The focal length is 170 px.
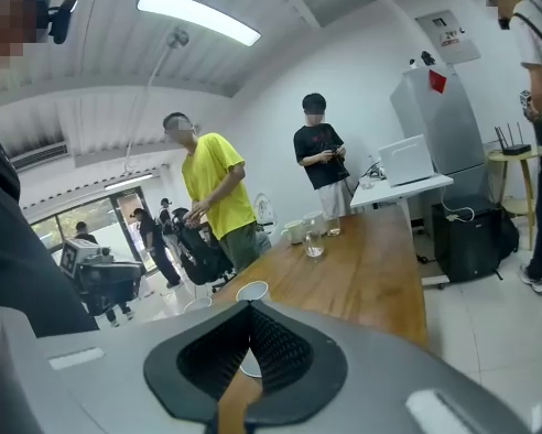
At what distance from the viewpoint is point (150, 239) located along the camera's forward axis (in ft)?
7.876

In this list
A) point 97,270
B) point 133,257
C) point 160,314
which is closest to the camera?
point 97,270

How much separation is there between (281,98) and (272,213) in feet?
5.428

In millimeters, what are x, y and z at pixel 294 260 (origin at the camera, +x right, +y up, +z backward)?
(91, -164, -621)

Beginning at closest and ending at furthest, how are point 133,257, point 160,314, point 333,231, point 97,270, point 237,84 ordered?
point 97,270, point 333,231, point 160,314, point 237,84, point 133,257

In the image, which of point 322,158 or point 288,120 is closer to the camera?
point 322,158

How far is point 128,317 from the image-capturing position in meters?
1.817

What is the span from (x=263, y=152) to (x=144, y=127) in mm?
2202

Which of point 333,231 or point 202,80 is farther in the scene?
point 202,80

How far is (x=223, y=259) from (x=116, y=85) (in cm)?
225.3

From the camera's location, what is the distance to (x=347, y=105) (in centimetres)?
165.8

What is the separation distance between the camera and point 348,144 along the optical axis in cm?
181.0

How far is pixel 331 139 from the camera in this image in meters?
1.492

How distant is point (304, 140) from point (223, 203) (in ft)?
3.333

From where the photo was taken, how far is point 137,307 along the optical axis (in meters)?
2.125

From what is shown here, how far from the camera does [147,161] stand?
11.539ft

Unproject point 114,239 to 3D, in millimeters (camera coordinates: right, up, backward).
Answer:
(-4189, -619, -3333)

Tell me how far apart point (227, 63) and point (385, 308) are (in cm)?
290.7

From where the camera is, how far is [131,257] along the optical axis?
3.637 m

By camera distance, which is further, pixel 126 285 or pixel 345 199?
pixel 345 199

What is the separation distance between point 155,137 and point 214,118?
1311 mm

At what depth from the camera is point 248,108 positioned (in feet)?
7.642

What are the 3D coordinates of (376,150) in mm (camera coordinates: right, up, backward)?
(1187, 734, -1669)
